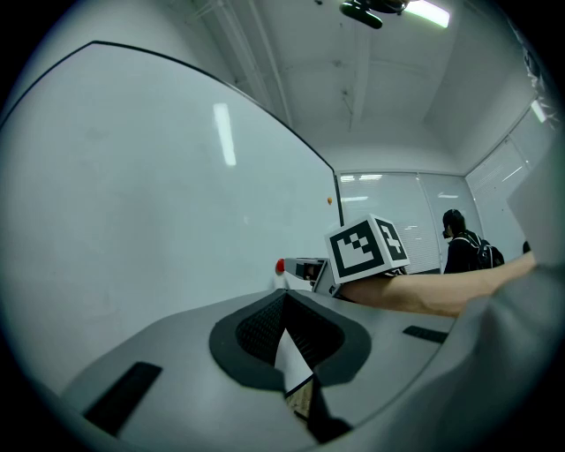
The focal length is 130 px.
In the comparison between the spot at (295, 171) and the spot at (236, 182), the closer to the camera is the spot at (236, 182).
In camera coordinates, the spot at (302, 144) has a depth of 19.9 inches.
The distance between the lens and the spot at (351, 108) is 64.6 inches.
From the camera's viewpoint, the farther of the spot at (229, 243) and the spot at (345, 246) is the spot at (229, 243).
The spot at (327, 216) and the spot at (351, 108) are 94.7 inches apart.
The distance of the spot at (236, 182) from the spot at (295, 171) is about 9.0 inches.
